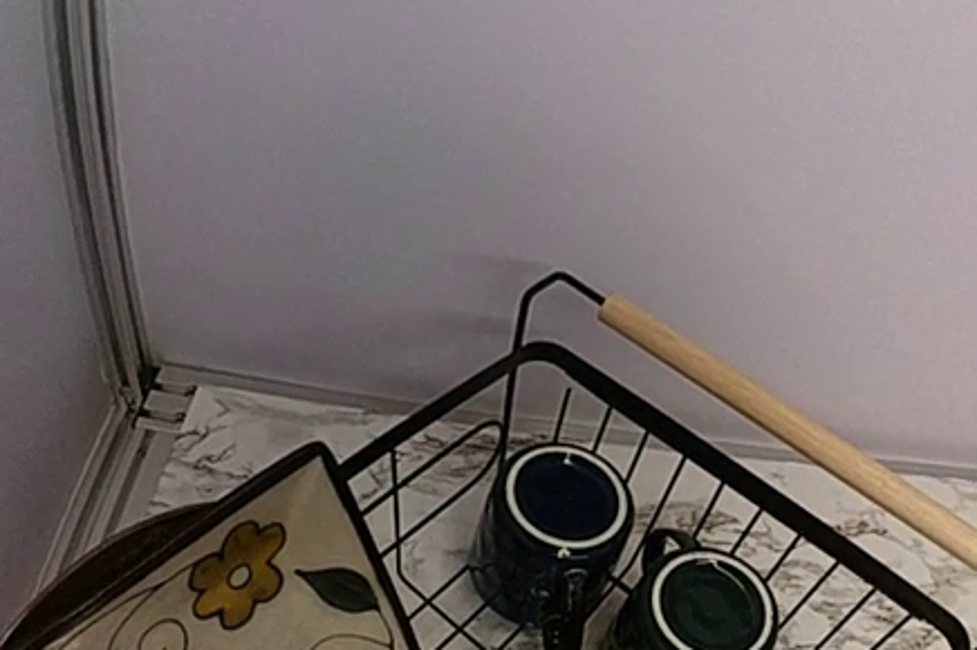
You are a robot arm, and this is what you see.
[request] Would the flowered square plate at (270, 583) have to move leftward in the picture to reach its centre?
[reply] no
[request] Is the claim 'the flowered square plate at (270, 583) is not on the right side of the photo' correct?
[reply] yes
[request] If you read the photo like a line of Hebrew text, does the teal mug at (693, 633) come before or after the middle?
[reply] before
